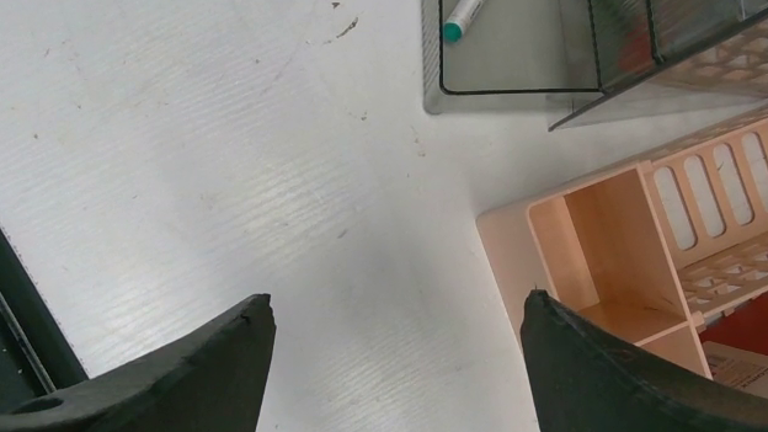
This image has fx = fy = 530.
### Reading the image from right to left, which do you come to first, the white label at (761, 374) or the teal-capped marker at (457, 24)?
A. the white label B. the teal-capped marker
A.

### Would nudging the camera rightward bring the white label at (761, 374) closer to the middle of the view?
A. yes B. no
A.

### Moving sideways at a steady speed, the peach file rack at (725, 202) would exit the picture quickest by heading which way, left or right?
A. left B. right
B.

### To centre the peach file rack at (725, 202) in the frame, would a left or right pan of the camera help?
A. left B. right
B.

